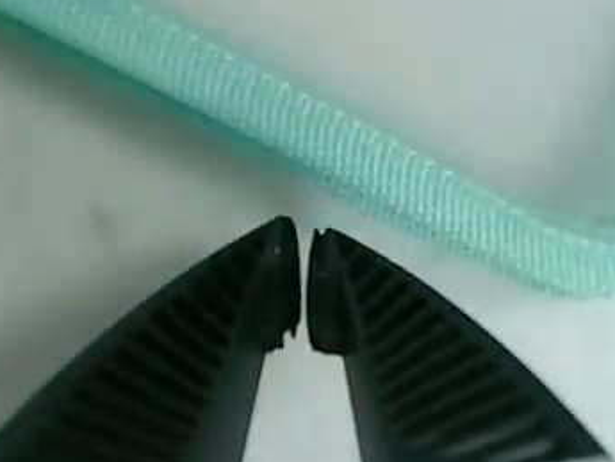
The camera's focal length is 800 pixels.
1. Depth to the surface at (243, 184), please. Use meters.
0.164 m
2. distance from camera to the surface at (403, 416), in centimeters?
9.6 cm
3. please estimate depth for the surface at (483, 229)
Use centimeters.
14.9 cm
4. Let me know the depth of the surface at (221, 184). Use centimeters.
16.4 cm
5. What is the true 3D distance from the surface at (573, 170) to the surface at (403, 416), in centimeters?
9.0 cm
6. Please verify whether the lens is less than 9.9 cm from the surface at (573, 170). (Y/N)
N
